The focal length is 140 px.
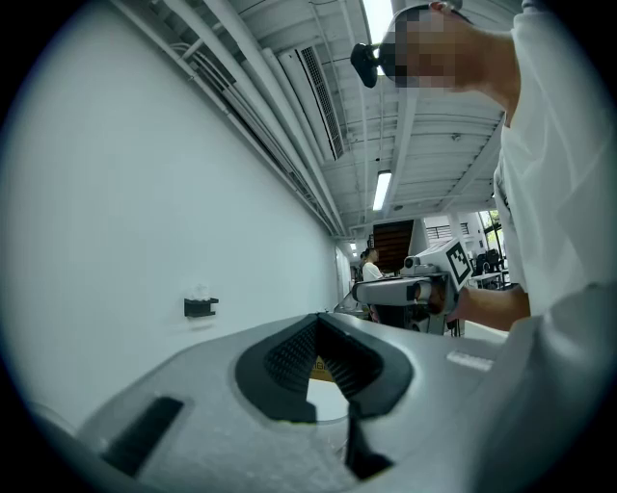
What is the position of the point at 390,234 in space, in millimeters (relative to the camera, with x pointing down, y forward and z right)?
(-370, 4627, 2732)

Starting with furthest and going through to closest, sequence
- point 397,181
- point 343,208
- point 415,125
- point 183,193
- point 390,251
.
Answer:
point 390,251 > point 343,208 > point 397,181 > point 415,125 > point 183,193

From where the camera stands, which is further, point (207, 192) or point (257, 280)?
point (257, 280)

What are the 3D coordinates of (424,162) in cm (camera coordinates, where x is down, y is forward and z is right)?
(-149.0, 200.4, 202.8)

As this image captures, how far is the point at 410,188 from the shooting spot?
2766mm

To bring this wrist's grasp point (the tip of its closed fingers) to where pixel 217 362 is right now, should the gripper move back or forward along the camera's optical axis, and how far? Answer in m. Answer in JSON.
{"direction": "back", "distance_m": 0.057}

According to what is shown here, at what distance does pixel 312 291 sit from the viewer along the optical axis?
279.8cm

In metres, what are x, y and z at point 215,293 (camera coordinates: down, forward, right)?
(0.341, 0.895, -0.678)

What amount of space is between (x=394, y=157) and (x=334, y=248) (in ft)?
11.528

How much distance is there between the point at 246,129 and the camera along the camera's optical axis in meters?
1.158

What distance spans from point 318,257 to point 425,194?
307.2 cm

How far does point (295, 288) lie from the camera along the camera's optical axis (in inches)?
82.86

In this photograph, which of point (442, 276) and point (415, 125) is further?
point (415, 125)

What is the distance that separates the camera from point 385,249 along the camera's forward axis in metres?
4.949

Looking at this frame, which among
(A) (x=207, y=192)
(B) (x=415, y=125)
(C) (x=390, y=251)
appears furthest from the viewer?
(C) (x=390, y=251)

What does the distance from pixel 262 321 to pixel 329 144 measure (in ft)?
7.082

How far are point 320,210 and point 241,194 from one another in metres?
2.201

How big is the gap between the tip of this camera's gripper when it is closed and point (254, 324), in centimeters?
139.4

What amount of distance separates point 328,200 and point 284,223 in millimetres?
1049

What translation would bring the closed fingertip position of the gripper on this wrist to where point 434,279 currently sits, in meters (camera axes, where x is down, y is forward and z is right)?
(-0.007, 0.047, 0.155)

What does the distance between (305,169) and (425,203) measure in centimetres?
365.1

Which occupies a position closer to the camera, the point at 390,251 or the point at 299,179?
the point at 299,179

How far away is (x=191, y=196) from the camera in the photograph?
2.550ft

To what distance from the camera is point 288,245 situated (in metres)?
2.083

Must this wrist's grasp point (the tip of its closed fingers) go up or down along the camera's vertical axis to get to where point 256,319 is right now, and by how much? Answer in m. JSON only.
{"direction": "down", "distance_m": 0.650}

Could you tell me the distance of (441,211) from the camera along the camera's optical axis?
345.9cm

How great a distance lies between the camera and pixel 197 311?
0.722m
